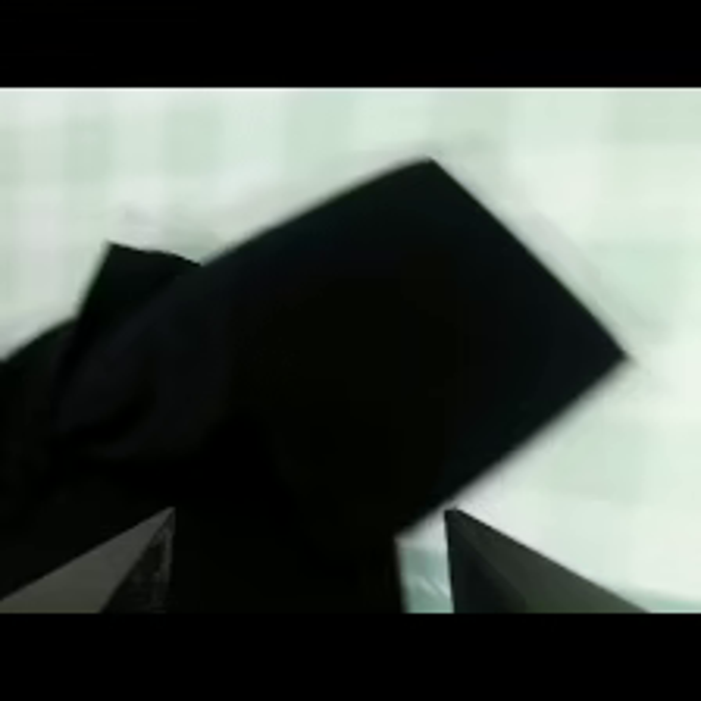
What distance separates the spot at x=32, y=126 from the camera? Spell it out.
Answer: forty-seven centimetres
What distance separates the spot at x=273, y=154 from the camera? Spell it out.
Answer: thirty-eight centimetres
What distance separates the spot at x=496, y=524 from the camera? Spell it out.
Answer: thirty-five centimetres
